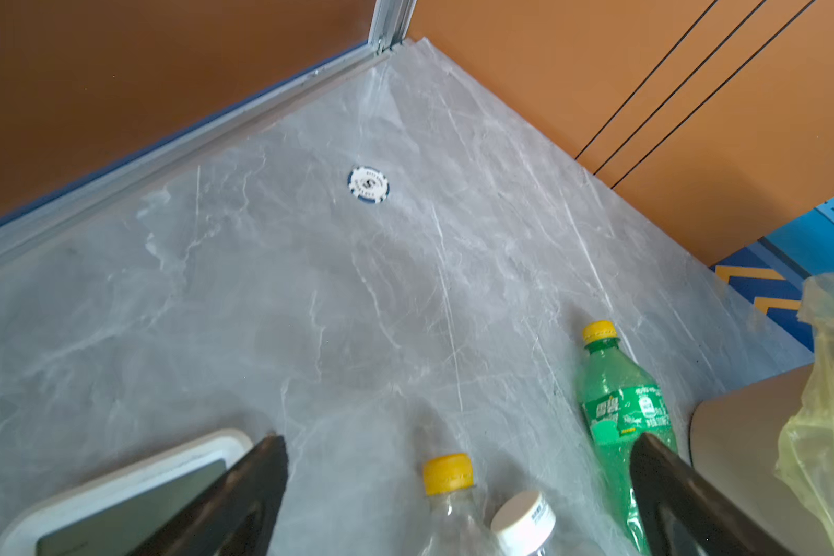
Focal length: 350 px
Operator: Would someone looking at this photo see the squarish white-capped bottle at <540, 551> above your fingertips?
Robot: No.
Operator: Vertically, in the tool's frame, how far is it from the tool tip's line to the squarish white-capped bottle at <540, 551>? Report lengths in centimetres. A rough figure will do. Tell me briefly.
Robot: Jog 16 cm down.
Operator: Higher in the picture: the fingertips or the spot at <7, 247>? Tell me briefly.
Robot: In the picture, the spot at <7, 247> appears higher than the fingertips.
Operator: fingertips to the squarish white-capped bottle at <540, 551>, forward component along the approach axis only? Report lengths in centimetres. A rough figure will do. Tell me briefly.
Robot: 6 cm in the pointing direction.
